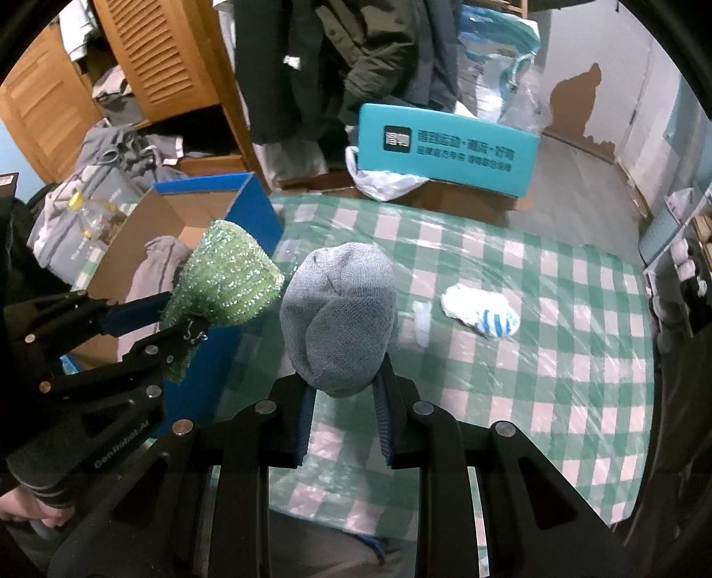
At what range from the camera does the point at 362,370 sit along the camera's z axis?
94mm

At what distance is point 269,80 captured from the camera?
0.444 metres

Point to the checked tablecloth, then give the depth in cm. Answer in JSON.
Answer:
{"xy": [511, 355], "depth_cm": 27.5}

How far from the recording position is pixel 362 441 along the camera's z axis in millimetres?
248

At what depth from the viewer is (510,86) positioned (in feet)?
1.100

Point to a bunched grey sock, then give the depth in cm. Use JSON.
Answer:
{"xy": [341, 311], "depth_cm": 9.7}

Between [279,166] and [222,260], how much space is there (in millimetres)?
712

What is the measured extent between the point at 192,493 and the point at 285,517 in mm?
237

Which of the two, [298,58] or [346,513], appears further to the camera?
[298,58]

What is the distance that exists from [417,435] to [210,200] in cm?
39.1

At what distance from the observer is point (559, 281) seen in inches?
11.58

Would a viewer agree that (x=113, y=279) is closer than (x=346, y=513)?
No

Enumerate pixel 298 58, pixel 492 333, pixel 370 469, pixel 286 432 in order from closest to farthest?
pixel 286 432
pixel 370 469
pixel 492 333
pixel 298 58

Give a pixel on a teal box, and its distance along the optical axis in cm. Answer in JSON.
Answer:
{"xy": [444, 148], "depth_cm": 43.0}

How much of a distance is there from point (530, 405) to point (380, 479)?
187 millimetres

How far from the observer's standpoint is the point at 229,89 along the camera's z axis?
1.931 feet

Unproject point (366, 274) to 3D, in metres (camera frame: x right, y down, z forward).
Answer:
(0.008, -0.005, 0.104)

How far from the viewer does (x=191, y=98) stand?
57.5 cm

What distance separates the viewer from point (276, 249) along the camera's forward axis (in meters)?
0.367

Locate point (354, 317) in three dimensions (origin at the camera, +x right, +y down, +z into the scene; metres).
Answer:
(0.003, 0.010, 0.096)

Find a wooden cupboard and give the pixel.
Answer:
[147,67]

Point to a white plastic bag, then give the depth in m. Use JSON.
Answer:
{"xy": [383, 178], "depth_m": 0.495}
